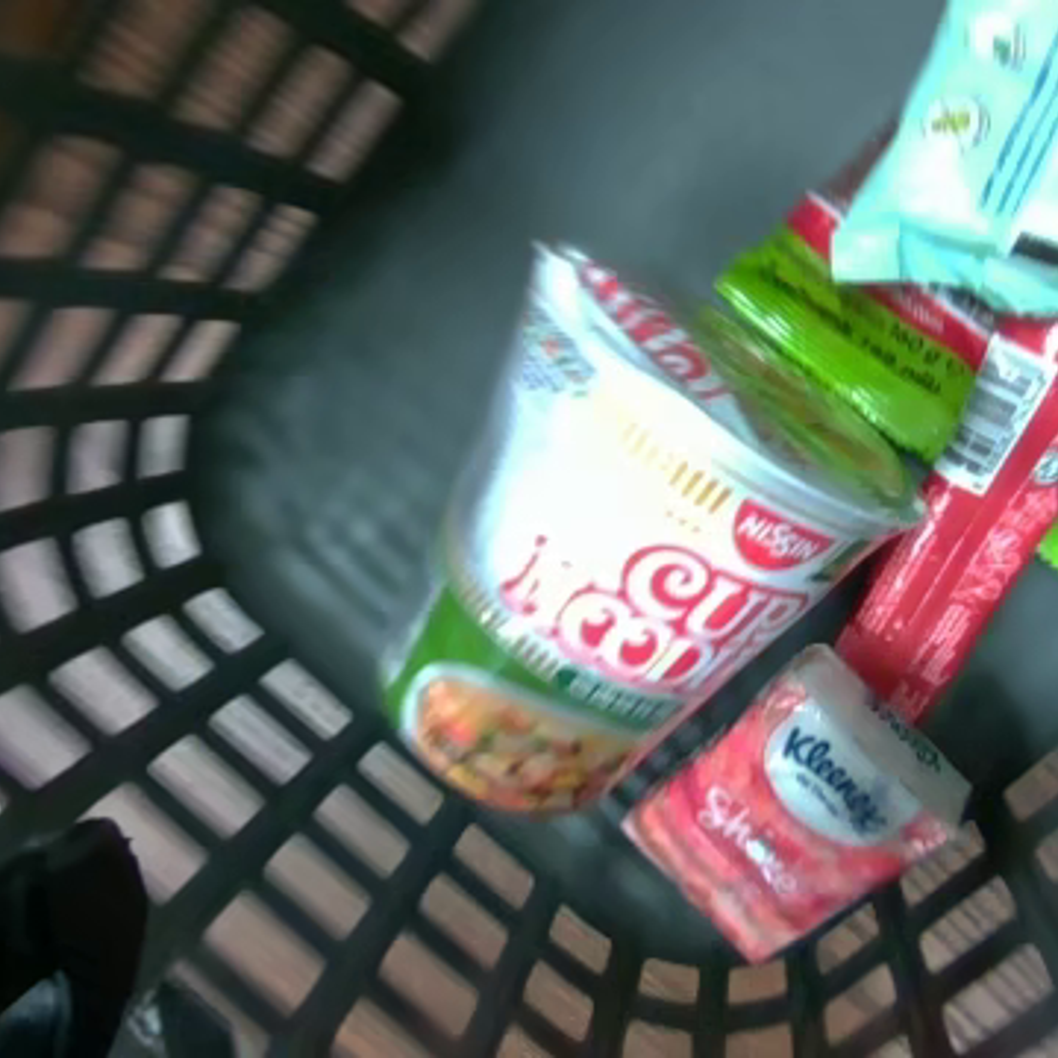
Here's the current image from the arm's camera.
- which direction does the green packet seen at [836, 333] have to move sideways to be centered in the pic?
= left
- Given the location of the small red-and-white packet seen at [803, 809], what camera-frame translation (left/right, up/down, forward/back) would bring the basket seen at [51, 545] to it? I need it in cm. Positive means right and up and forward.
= (+18.5, -6.3, -0.8)
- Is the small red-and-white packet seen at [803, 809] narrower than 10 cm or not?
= yes
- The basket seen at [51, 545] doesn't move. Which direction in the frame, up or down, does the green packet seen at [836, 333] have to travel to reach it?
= down
